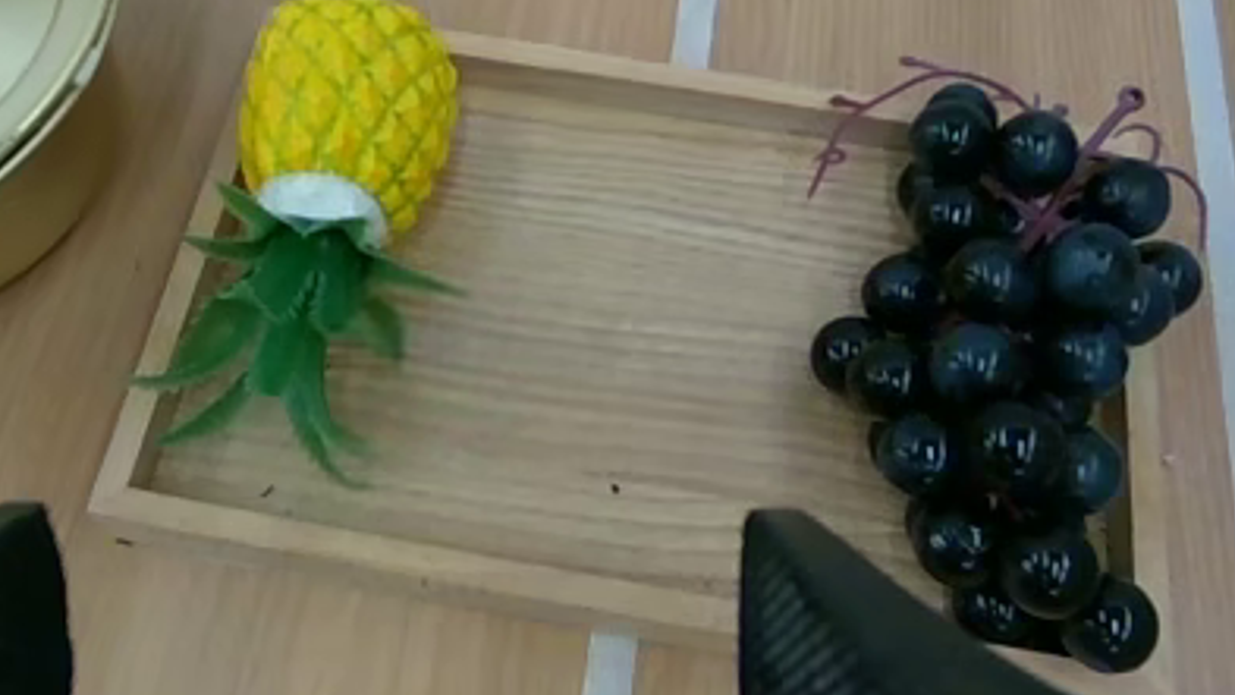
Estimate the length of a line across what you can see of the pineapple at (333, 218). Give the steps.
Actual span ≈ 10.7 cm
Edges: (274, 394), (405, 7)
Span in pixels = sqrt((405 - 274)^2 + (394 - 7)^2) = 409 px
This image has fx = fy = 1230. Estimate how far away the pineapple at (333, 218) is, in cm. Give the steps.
Depth = focal length * actual span / span in pixels = 1230 * 10.7 / 409 = 32.2 cm
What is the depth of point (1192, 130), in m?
0.381
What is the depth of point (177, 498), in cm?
30.3
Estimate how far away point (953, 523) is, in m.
0.278
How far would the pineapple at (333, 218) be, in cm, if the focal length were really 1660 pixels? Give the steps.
Depth = focal length * actual span / span in pixels = 1660 * 10.7 / 409 = 43.4 cm
